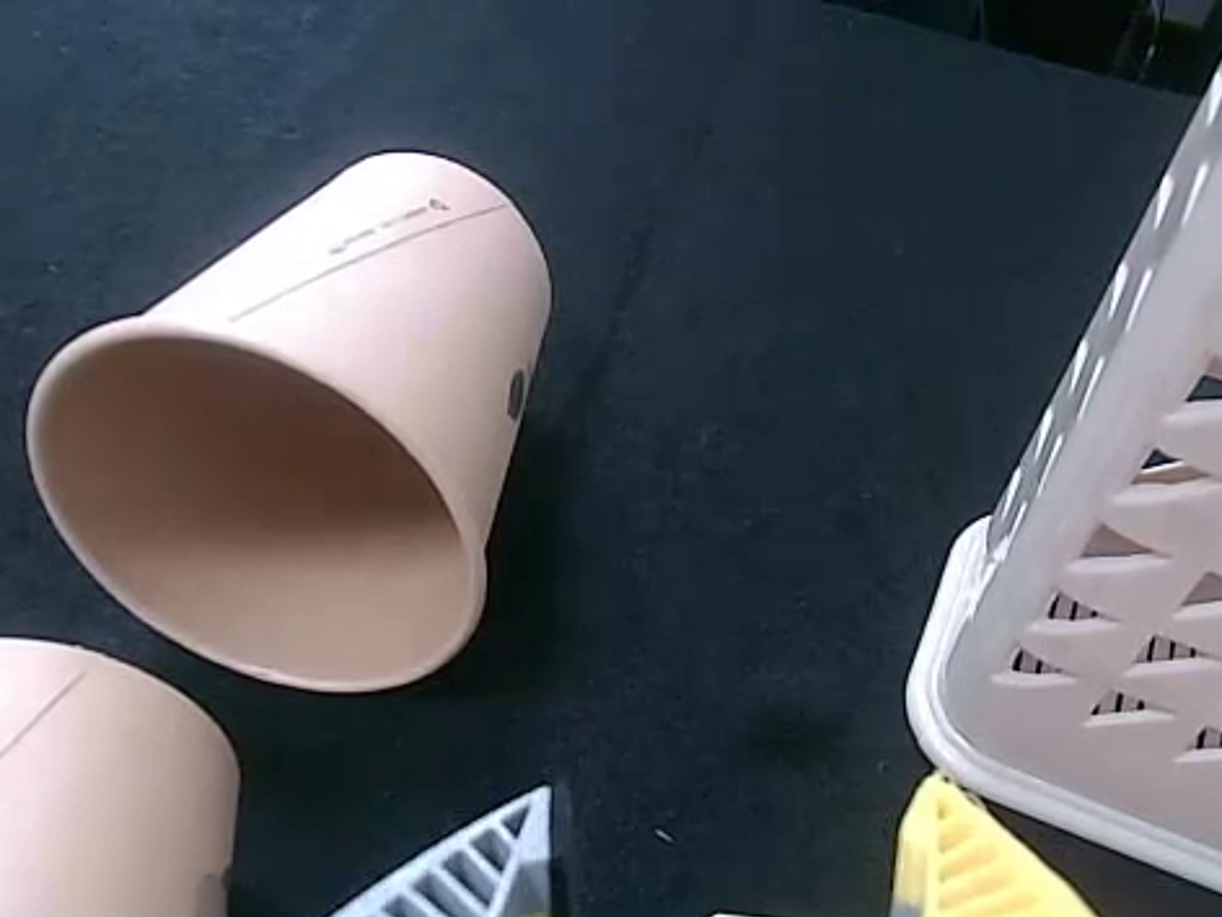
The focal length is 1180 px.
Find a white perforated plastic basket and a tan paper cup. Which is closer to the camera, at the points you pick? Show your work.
White perforated plastic basket: pixel (1205, 646), depth ~ 17.7 cm
Tan paper cup: pixel (273, 454), depth ~ 22.7 cm
Comparison: 17.7 < 22.7
Closer: white perforated plastic basket
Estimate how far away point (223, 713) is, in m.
0.206
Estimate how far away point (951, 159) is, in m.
0.338
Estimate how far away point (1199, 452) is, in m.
0.157
